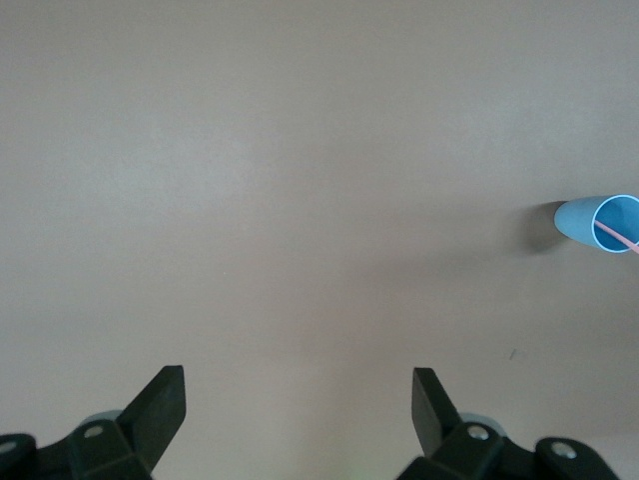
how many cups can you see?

there's just one cup.

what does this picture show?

a mostly bare pale surface with a light blue cup holding a thin pinkish stick at the right edge, and two black gripper fingers at the bottom.

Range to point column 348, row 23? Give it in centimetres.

56.6 cm

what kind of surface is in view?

it's a plain, smooth, light greyish-beige surface, probably a tabletop.

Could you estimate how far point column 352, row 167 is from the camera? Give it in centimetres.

59.6 cm

